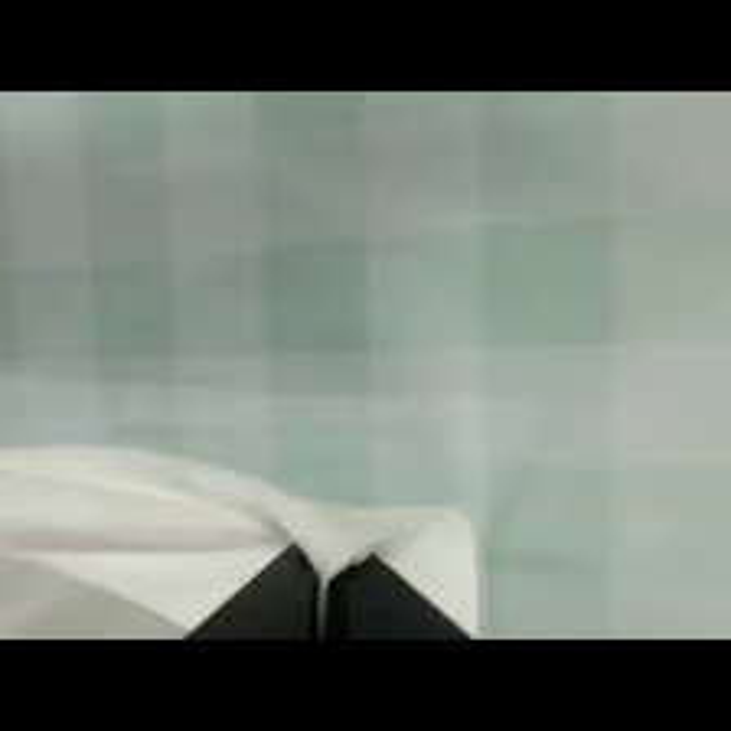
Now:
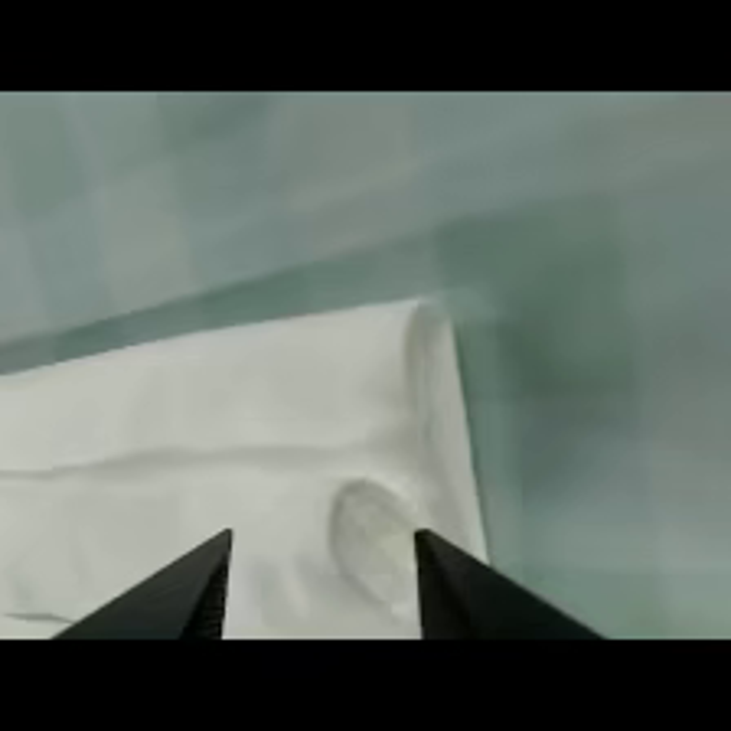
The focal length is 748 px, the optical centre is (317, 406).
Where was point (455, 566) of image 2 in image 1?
on the gripper
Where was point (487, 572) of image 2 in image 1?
on the gripper
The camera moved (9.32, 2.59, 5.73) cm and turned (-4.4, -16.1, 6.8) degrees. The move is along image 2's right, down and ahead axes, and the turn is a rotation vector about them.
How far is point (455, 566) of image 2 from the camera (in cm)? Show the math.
In image 1: it moves with the camera, so can't triangulate
Depth by eye ≈ 16.8 cm
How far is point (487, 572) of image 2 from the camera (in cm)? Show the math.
In image 1: it moves with the camera, so can't triangulate
Depth by eye ≈ 16.4 cm
